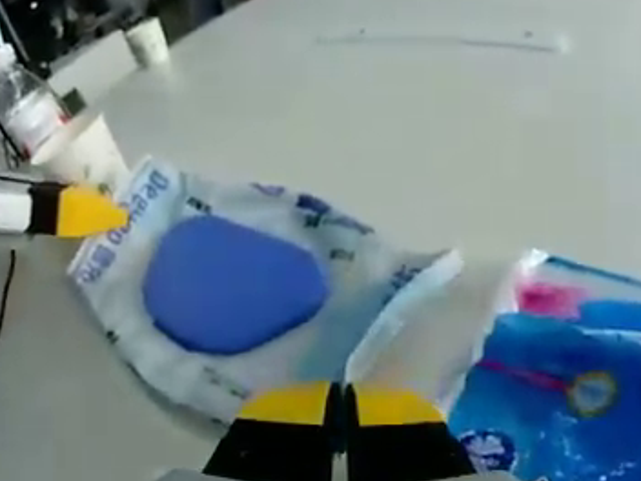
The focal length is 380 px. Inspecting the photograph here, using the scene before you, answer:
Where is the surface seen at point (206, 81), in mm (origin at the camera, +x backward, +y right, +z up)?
(-453, -149, 203)

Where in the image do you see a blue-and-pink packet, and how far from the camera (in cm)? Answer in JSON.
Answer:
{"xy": [620, 407], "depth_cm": 9.2}

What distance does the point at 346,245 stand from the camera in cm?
18.4

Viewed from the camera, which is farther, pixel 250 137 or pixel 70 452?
pixel 250 137

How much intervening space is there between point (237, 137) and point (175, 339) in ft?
0.629

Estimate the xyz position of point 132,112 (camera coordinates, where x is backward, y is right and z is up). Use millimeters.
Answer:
(-469, -264, 174)

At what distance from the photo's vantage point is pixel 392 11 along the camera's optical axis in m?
0.456

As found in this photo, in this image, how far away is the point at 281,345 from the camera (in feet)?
0.515

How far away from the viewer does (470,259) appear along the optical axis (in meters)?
0.169

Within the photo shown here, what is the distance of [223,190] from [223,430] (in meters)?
0.144

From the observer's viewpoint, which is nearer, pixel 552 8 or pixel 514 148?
pixel 514 148

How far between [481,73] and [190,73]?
40.9 cm

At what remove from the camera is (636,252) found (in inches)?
5.47

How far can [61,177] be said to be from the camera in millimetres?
234

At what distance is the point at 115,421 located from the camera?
160mm

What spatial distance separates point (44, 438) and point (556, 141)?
14.10 inches

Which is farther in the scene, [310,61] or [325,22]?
[325,22]

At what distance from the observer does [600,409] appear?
0.315 feet
